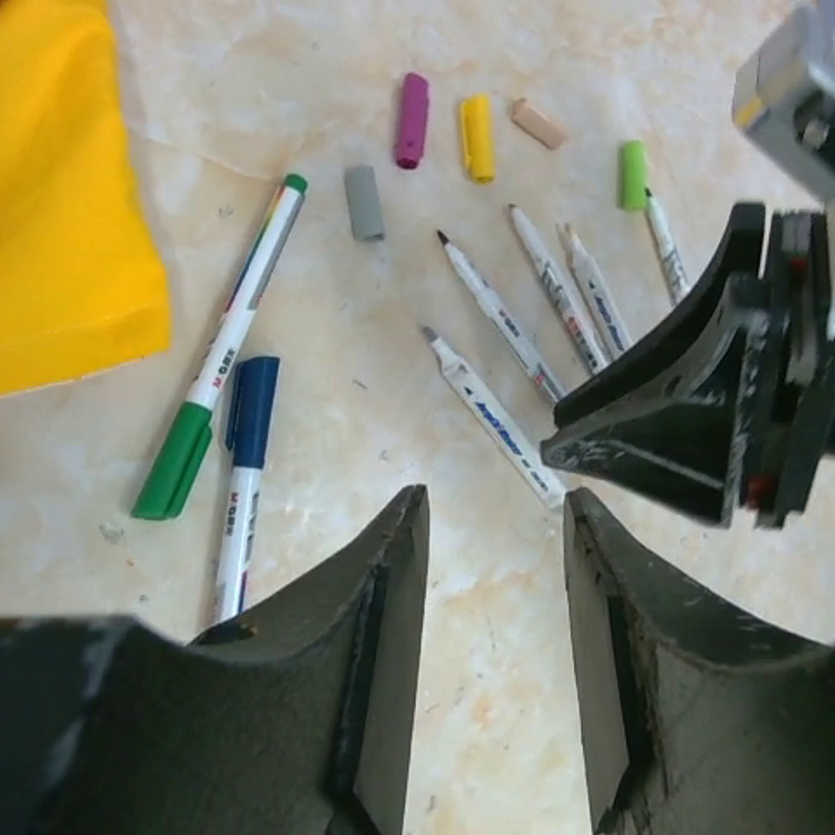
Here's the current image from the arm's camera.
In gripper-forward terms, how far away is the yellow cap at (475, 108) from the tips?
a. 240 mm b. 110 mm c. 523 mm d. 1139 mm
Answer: a
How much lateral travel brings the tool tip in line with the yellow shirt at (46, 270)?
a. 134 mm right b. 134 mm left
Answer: b
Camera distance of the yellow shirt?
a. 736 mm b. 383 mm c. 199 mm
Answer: c
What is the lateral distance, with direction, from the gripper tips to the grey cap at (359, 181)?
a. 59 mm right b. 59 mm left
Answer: b
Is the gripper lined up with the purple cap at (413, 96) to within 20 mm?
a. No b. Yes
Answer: a
